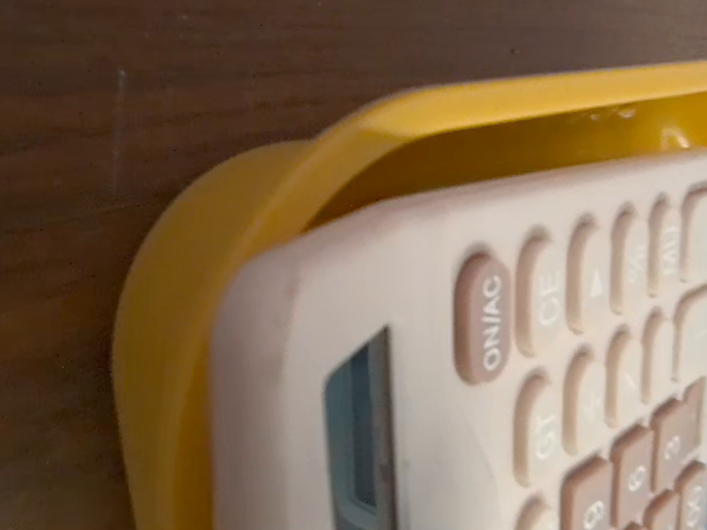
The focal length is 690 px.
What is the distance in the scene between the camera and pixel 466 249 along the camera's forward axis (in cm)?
9.4

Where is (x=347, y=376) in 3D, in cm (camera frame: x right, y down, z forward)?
(0.0, 1.3, 8.6)

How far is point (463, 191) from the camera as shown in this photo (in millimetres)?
97

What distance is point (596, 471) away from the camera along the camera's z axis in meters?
0.12

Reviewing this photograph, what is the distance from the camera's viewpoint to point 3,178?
12.6 cm

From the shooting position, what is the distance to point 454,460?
95mm

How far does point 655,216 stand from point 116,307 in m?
0.11

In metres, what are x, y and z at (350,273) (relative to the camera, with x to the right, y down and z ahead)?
(0.000, 0.001, 0.079)

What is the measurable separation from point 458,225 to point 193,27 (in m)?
0.08

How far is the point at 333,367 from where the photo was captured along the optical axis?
7.7cm

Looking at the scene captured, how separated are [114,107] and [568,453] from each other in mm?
103

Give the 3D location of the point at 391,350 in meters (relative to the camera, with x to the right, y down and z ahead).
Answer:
(0.005, 0.010, 0.085)

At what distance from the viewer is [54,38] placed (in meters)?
0.13

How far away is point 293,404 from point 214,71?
97 millimetres

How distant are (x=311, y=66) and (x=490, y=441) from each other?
0.331ft

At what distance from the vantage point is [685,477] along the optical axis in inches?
5.81

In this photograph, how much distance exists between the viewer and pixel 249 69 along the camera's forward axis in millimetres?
158
